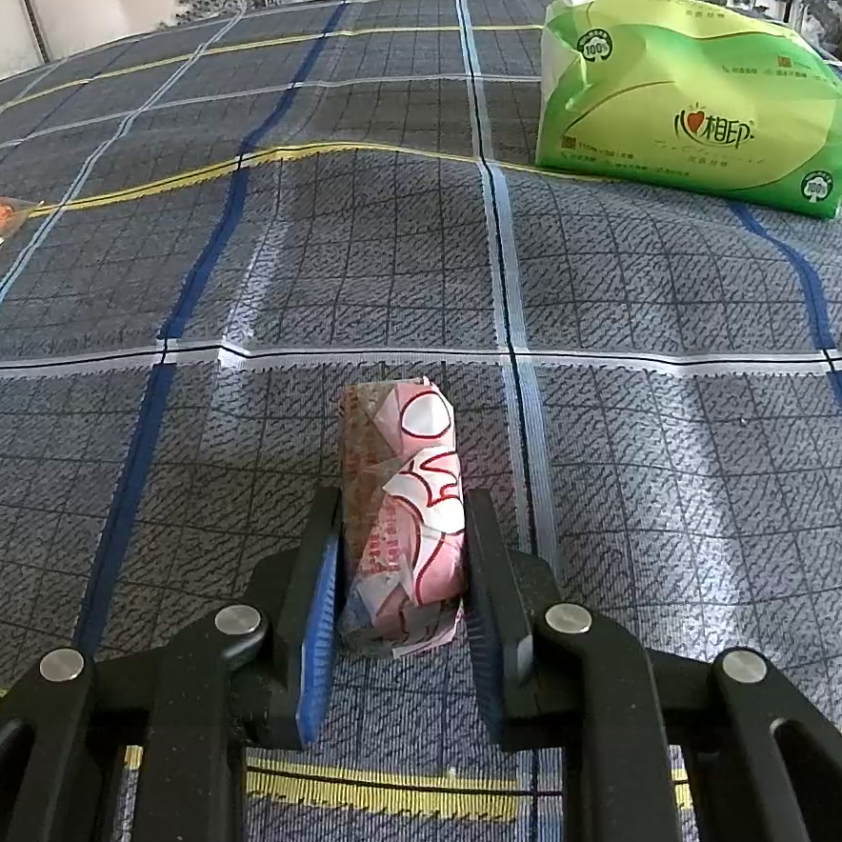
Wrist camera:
1. Which is the wider of the two in real life, the green tissue pack at x=686, y=93 or the pink-and-white packet at x=400, y=468? Answer in JSON.
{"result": "green tissue pack"}
2. Should the green tissue pack at x=686, y=93 be moved right or left so that it lands in the horizontal middle of the photo? Answer in JSON.
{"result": "left"}
3. With respect to the camera, is the green tissue pack at x=686, y=93 moved farther or closer when it's brought to the pink-and-white packet at x=400, y=468? Answer in JSON.
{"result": "closer"}
4. Given the pink-and-white packet at x=400, y=468, is the green tissue pack at x=686, y=93 left or right of it in the image? Answer in JSON.
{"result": "right"}
5. In the image, should the green tissue pack at x=686, y=93 move up or down to reach the pink-and-white packet at x=400, y=468? Answer in JSON.
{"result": "down"}
